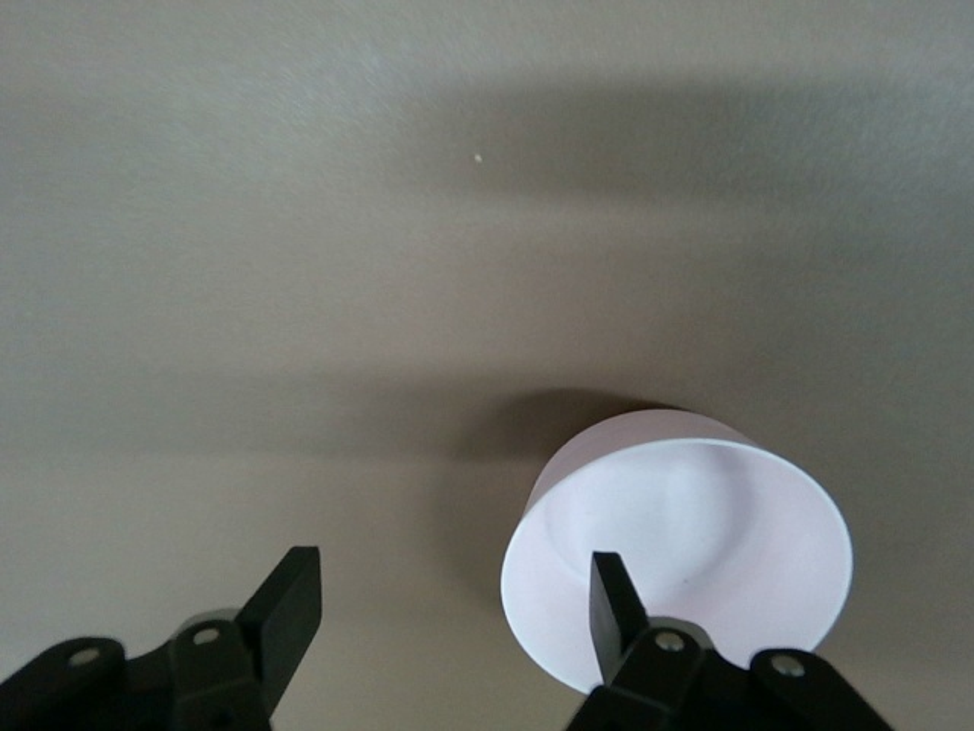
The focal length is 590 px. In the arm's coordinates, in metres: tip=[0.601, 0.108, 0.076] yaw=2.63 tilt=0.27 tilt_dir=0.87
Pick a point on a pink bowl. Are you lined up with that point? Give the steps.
Pink bowl: pixel (716, 518)
Where the gripper would land: (476, 454)
Offset right in the image ~ 0.099 m
Offset up in the image ~ -0.028 m
Image right, in the arm's axes = (cos(yaw), sin(yaw)) = (cos(2.63), sin(2.63)) = (-0.872, 0.490)
Image up, in the arm's axes = (-sin(yaw), cos(yaw)) = (-0.490, -0.872)
Move = offset right * image right + offset up * image up = 0.099 * (-0.872, 0.490) + (-0.028) * (-0.490, -0.872) = (-0.073, 0.073) m
Goal = tip + move = (0.601, 0.108) + (-0.073, 0.073) = (0.528, 0.181) m
Length of the move = sqrt((-0.073)**2 + 0.073**2) = 0.103 m
Lined up (within 0.02 m)? 0.103 >= 0.02, so no
